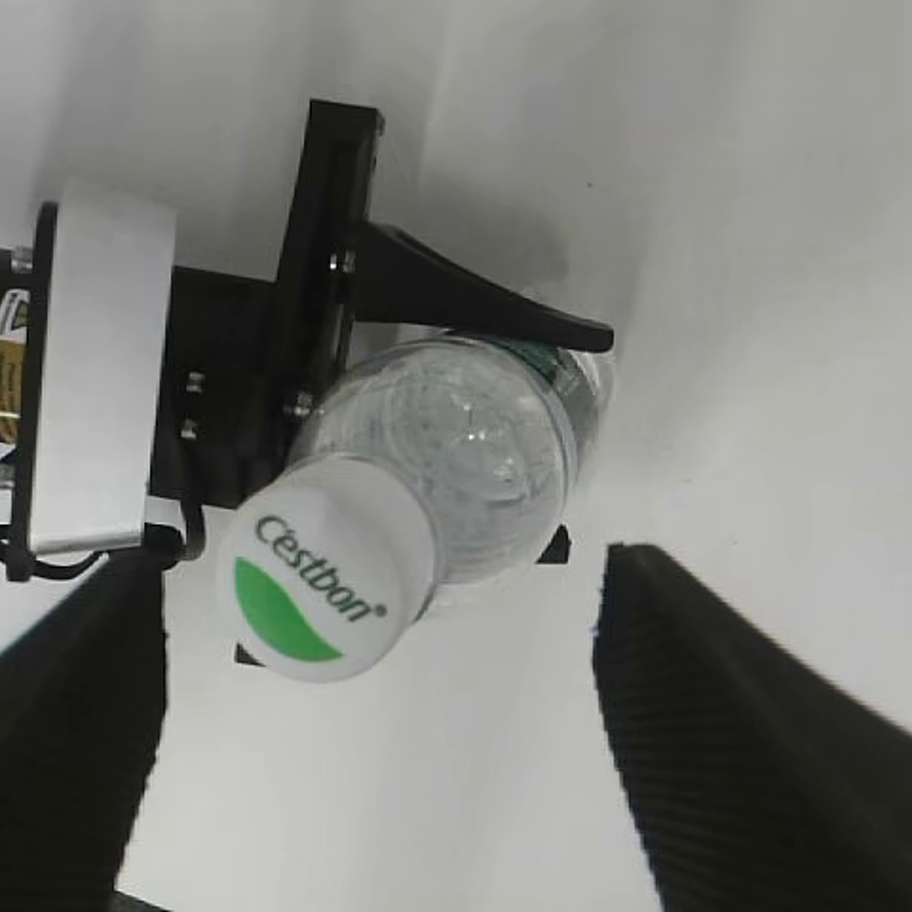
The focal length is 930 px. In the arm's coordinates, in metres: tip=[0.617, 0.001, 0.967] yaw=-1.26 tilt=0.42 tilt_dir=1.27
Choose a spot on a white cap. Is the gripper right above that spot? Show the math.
White cap: at (325, 555)
Where the gripper would land: (517, 459)
Error right in the picture: about -0.017 m
Error up in the picture: about -0.002 m
Picture right, in the arm's axes = (cos(yaw), sin(yaw)) = (cos(-1.26), sin(-1.26)) = (0.306, -0.952)
Picture up, in the arm's axes = (-sin(yaw), cos(yaw)) = (0.952, 0.306)
Move = error right * picture right + error up * picture up = -0.017 * (0.306, -0.952) + (-0.002) * (0.952, 0.306) = (-0.007, 0.016) m
New position = tip + move = (0.617, 0.001) + (-0.007, 0.016) = (0.610, 0.017) m
Length of the move = sqrt((-0.007)^2 + 0.016^2) = 0.017 m
Lined up (within 0.02 m)? 0.017 < 0.02, so yes
